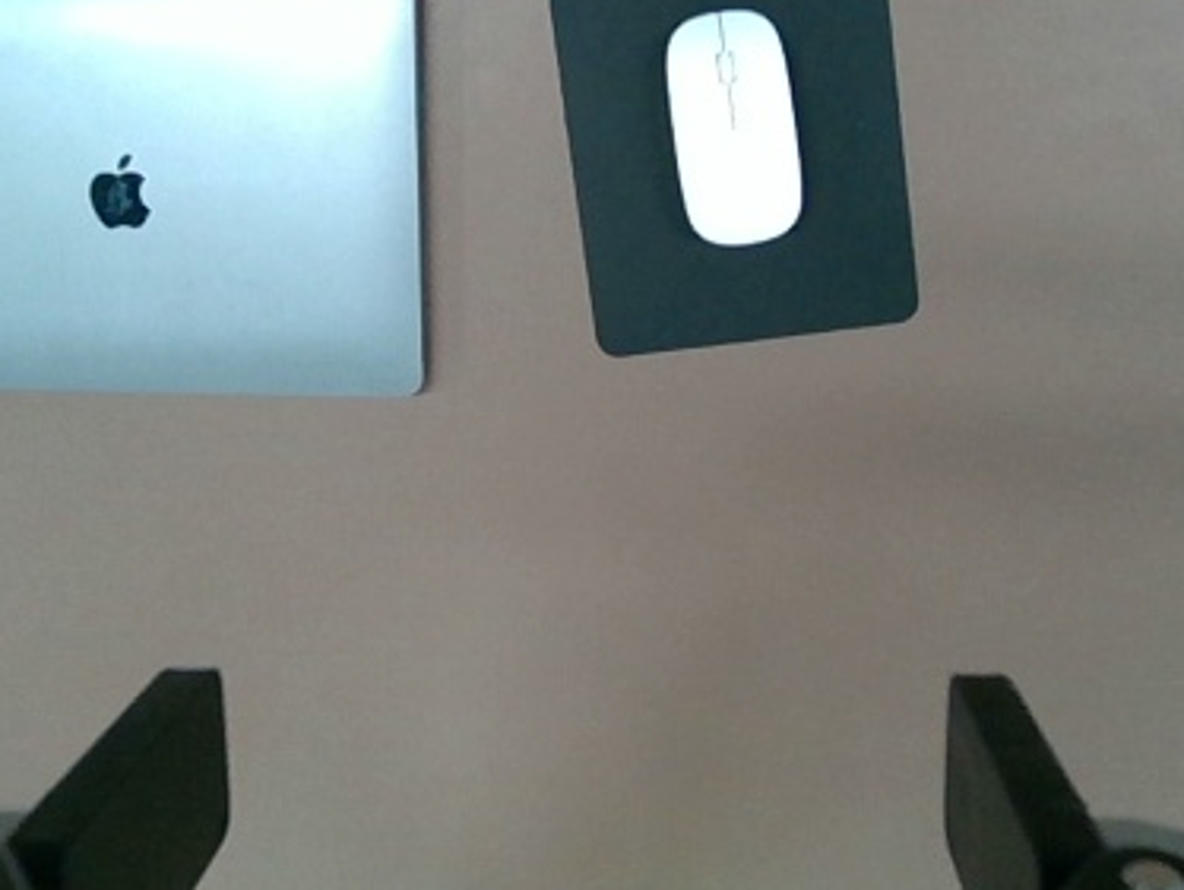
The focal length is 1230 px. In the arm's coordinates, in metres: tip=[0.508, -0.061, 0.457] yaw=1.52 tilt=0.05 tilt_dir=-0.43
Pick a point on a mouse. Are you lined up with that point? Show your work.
Mouse: at (726, 55)
Spot straight below the gripper: (658, 277)
Gap right in the image ≈ 0.035 m
Gap up in the image ≈ 0.109 m
Image right, in the arm's axes = (cos(yaw), sin(yaw)) = (cos(1.52), sin(1.52)) = (0.051, 0.999)
Image up, in the arm's axes = (-sin(yaw), cos(yaw)) = (-0.999, 0.051)
Move = gap right × image right + gap up × image up = 0.035 × (0.051, 0.999) + 0.109 × (-0.999, 0.051) = (-0.107, 0.041) m
New position = tip + move = (0.508, -0.061) + (-0.107, 0.041) = (0.401, -0.020) m
Length of the move = √((-0.107)² + 0.041²) = 0.115 m
Lined up (within 0.02 m)? 0.115 ≥ 0.02, so no
